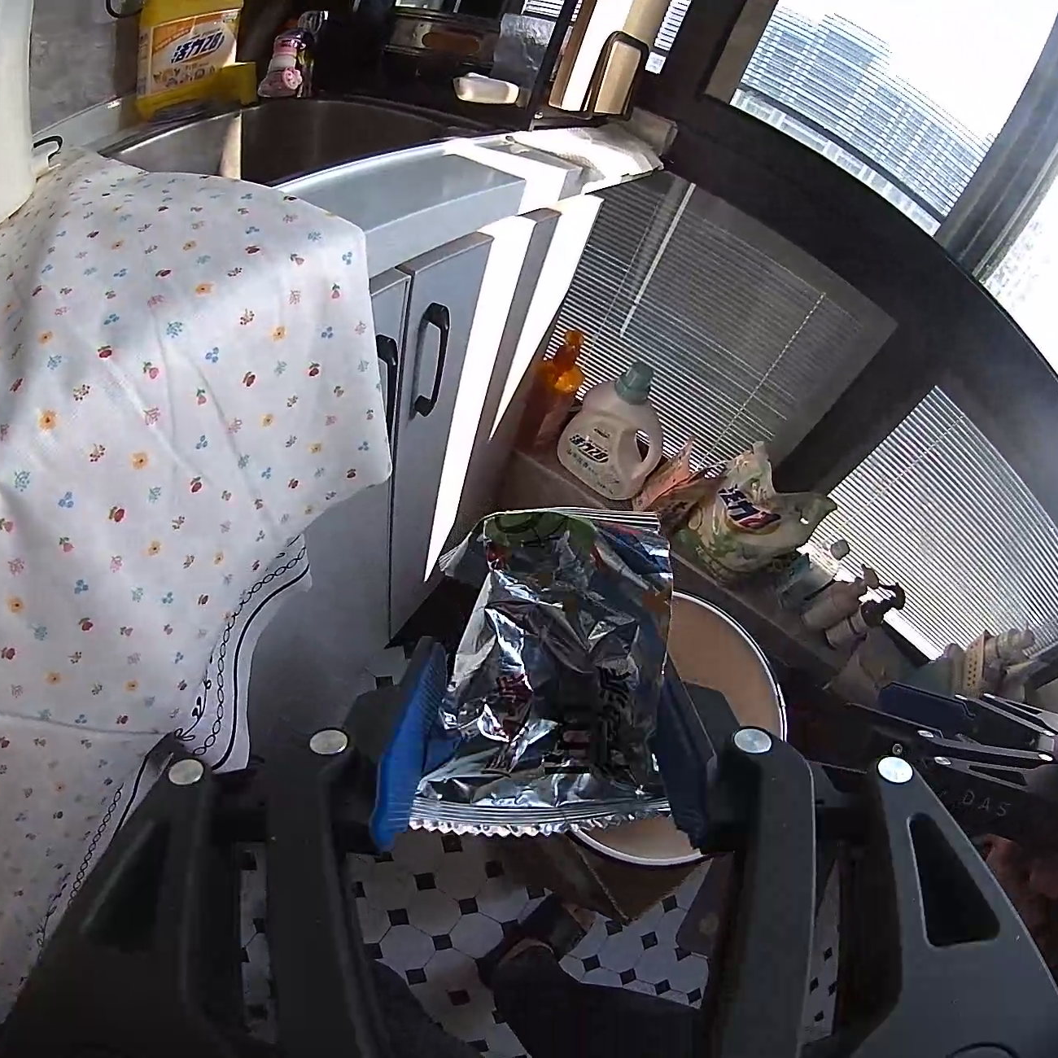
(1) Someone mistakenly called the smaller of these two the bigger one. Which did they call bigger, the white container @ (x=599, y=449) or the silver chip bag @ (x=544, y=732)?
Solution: The silver chip bag
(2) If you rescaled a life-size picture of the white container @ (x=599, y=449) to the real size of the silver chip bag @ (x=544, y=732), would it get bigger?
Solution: No
